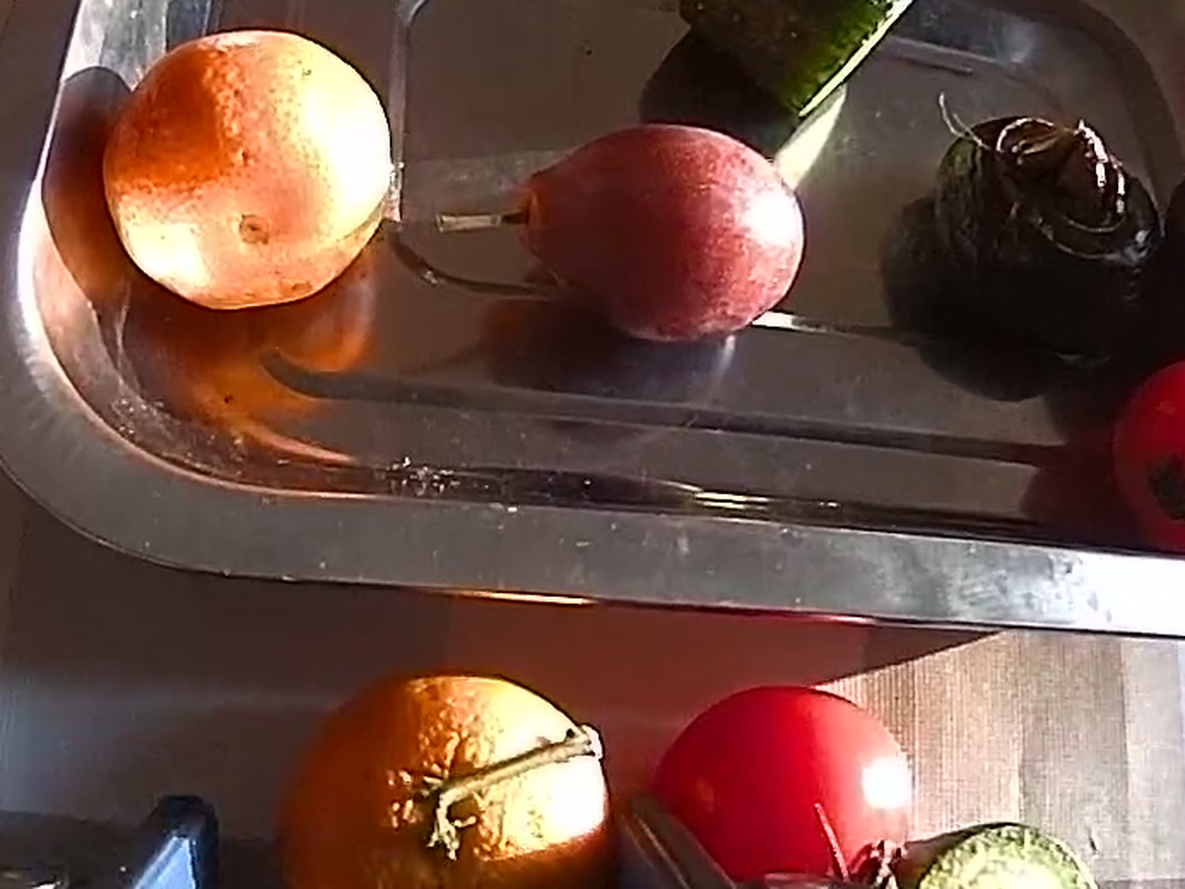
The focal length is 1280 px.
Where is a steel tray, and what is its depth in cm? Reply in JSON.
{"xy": [28, 368], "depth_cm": 15.4}
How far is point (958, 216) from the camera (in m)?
0.199
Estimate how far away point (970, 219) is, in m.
0.196
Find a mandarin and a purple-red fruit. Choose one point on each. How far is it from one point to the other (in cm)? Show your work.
Mandarin: at (241, 164), depth ~ 16.4 cm
Purple-red fruit: at (667, 233), depth ~ 17.3 cm
Offset in the image plane ~ 5.9 cm
Depth offset = 17.3 - 16.4 = 0.9 cm
Distance = sqrt(offset in the image plane**2 + depth offset**2) = sqrt(5.9**2 + 0.9**2) = 6.0 cm
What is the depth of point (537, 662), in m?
0.181
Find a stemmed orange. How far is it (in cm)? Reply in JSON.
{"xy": [440, 831], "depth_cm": 14.1}
